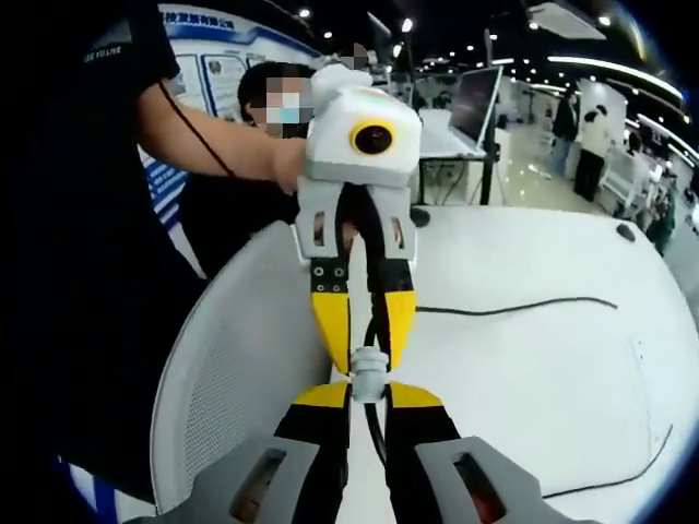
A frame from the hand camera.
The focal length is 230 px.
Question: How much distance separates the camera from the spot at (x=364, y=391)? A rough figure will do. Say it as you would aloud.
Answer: Eleven centimetres.

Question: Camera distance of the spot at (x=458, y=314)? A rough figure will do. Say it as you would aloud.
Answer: Thirty-three centimetres.

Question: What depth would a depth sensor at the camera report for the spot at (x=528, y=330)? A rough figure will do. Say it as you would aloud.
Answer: Twenty-nine centimetres.

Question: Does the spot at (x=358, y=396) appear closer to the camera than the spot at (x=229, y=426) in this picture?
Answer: Yes.

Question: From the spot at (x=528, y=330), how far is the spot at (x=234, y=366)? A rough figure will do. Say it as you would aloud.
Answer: Forty-two centimetres.

